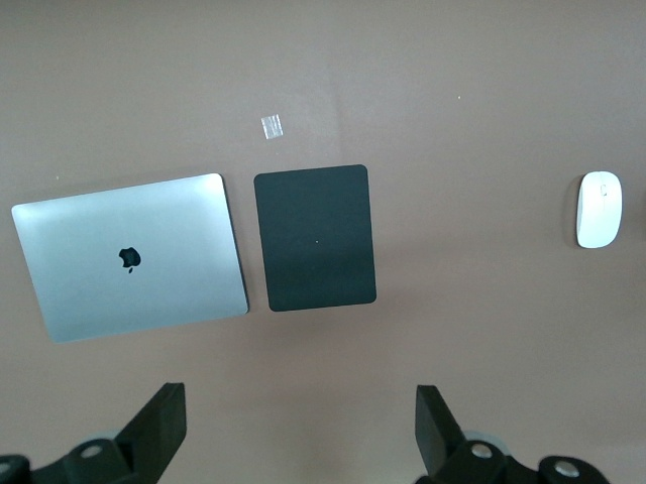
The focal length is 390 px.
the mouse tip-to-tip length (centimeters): 11.2
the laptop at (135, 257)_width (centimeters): 20.9
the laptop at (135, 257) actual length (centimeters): 30.5
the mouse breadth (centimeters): 6.2
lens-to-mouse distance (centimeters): 55.8
